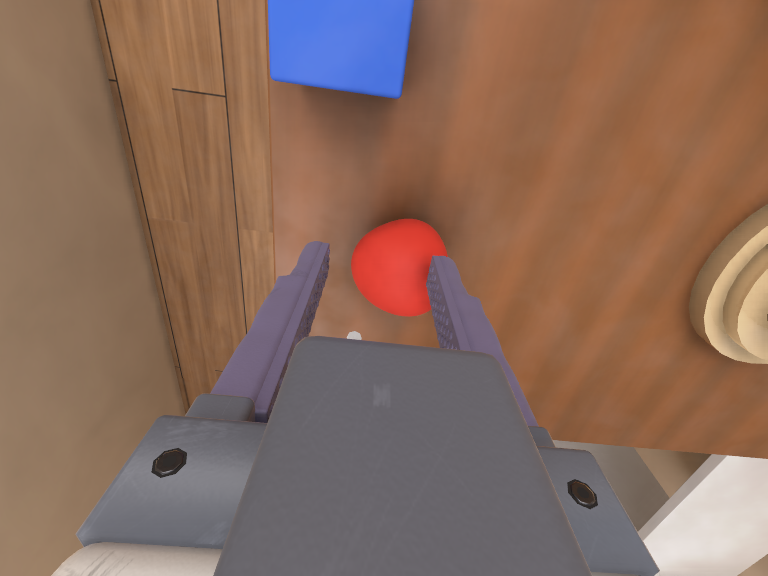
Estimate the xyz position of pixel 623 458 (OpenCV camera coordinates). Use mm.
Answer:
(892, 635, 1264)

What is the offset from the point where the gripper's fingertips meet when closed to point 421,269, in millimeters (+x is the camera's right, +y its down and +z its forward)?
(22, 2, 10)

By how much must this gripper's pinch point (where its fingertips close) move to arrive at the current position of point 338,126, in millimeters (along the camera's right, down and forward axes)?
(-24, -82, 29)

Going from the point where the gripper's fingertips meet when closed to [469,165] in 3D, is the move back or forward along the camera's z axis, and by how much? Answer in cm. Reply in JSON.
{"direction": "forward", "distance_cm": 4.0}

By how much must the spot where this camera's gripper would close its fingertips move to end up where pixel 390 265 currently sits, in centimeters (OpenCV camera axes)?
(0.6, 0.0, 1.1)

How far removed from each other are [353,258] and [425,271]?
46 mm

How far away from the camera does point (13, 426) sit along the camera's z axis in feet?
2.420

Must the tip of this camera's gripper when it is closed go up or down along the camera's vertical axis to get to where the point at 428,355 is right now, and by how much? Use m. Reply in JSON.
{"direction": "down", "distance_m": 0.022}

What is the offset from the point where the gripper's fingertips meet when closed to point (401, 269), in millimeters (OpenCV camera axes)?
(11, 2, 9)

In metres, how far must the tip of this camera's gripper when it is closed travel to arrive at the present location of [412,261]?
0.020

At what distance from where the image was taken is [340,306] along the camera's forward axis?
25.9 cm

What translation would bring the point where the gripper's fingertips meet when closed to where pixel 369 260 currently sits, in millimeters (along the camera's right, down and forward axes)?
(-6, -3, 18)

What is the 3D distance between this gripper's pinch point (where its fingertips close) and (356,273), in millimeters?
33

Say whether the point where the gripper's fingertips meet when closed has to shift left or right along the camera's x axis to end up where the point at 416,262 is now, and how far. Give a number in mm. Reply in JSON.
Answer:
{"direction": "right", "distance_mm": 19}

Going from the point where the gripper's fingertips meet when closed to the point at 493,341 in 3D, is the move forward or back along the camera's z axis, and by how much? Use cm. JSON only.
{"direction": "back", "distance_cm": 6.0}

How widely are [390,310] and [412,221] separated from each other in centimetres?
5.3

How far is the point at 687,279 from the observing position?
0.247 m

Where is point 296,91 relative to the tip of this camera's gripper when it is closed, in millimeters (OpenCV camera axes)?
(-46, -98, 21)

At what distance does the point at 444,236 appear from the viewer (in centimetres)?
23.1

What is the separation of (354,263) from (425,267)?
4.4 cm
